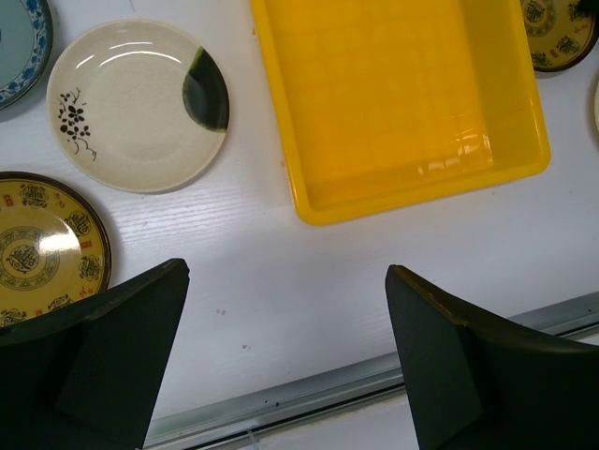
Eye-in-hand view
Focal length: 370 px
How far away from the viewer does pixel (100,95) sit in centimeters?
Around 32.6 centimetres
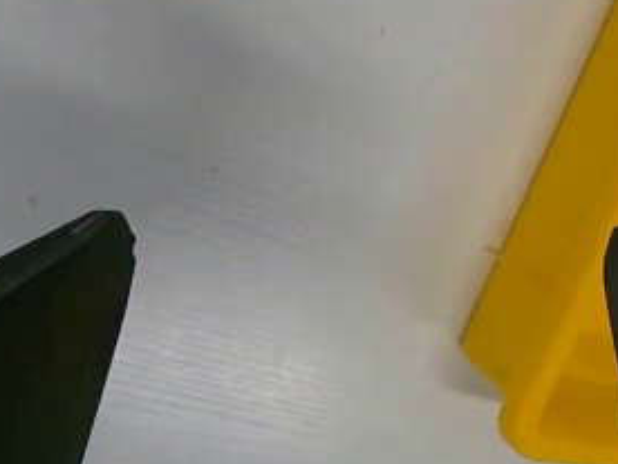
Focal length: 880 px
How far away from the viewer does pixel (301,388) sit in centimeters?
Around 36.0 centimetres
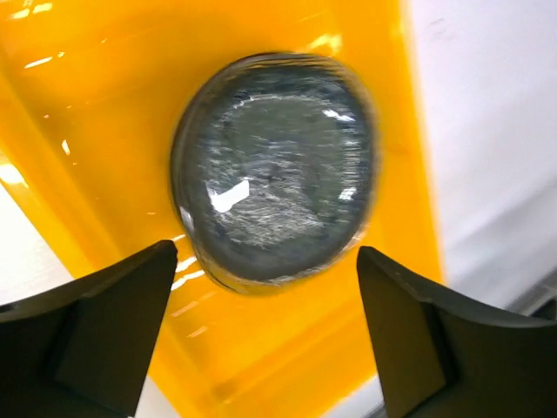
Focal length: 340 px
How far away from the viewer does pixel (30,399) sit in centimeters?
Around 6.8 centimetres
